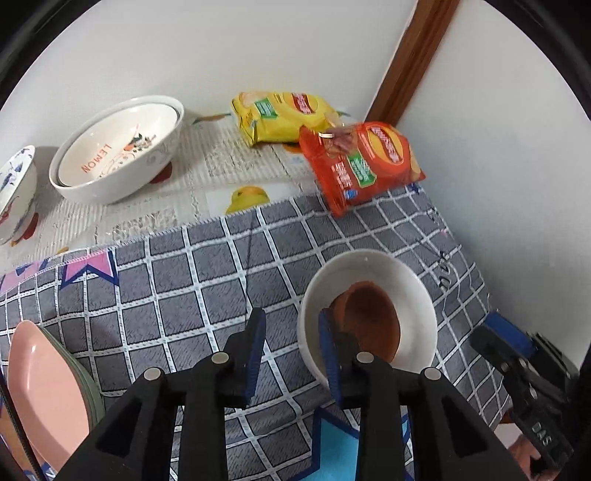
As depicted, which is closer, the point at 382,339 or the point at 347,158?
the point at 382,339

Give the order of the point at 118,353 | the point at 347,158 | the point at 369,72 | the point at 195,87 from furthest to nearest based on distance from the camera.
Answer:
the point at 369,72, the point at 195,87, the point at 347,158, the point at 118,353

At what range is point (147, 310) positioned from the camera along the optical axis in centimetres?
17.3

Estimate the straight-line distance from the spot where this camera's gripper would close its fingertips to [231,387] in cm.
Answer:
6.9

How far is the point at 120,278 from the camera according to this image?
17.7 centimetres

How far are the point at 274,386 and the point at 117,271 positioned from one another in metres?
0.185

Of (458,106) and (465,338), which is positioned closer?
(465,338)

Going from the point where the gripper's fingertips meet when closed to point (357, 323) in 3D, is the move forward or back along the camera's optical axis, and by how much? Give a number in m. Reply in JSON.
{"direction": "forward", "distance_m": 0.044}

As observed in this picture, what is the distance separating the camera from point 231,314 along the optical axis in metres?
0.189

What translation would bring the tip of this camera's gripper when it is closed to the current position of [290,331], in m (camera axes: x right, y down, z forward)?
(0.000, 0.031, 0.065)

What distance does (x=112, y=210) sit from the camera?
0.674ft

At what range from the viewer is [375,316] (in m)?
0.179

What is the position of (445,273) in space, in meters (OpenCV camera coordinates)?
(0.199, 0.020, 0.245)

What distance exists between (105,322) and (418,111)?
0.650 m

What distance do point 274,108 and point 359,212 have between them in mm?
190

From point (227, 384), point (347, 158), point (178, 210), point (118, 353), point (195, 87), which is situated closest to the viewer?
point (227, 384)

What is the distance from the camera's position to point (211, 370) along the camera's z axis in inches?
2.62

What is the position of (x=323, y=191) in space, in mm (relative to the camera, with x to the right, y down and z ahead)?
(37, -75, 249)

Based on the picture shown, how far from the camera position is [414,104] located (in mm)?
378

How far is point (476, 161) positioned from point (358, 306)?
41.3 centimetres

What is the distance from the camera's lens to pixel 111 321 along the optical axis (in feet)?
0.517

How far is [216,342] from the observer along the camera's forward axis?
177mm

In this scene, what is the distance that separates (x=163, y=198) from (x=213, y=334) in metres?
0.159

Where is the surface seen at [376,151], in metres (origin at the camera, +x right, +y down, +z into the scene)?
(0.112, -0.140, 0.262)

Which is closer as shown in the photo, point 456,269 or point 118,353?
point 118,353

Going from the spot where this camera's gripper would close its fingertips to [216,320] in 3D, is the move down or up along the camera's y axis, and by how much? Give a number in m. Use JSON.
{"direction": "down", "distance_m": 0.020}
